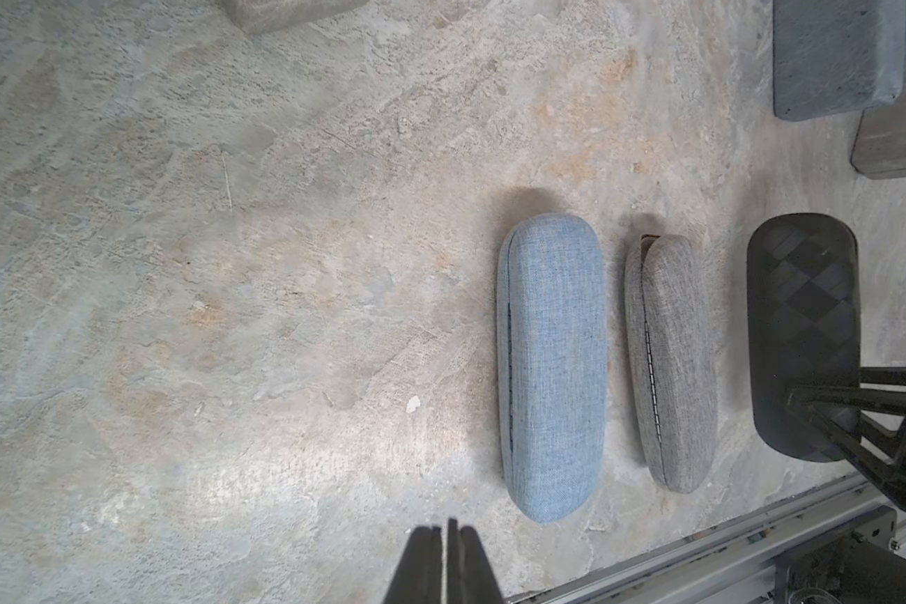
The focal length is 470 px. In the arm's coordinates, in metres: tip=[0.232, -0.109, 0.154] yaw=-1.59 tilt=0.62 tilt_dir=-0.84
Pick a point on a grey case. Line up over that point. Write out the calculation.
Grey case: pixel (672, 363)
Going straight down, the gripper lands at: (309, 373)
Offset right in the picture ≈ 0.201 m
Offset up in the picture ≈ -0.010 m (measured in the arm's xy plane; from this camera angle, the point appears above the landing spot)
Picture right, in the arm's axes = (cos(yaw), sin(yaw)) = (cos(-1.59), sin(-1.59)) = (-0.019, -1.000)
Picture up, in the arm's axes = (-sin(yaw), cos(yaw)) = (1.000, -0.019)
Move = offset right × picture right + offset up × picture up = 0.201 × (-0.019, -1.000) + (-0.010) × (1.000, -0.019) = (-0.014, -0.201) m
Target = tip + move = (0.232, -0.109) + (-0.014, -0.201) = (0.218, -0.310) m
Distance to move = √((-0.014)² + (-0.201)²) = 0.201 m
Already lined up (within 0.02 m)? 0.201 ≥ 0.02, so no
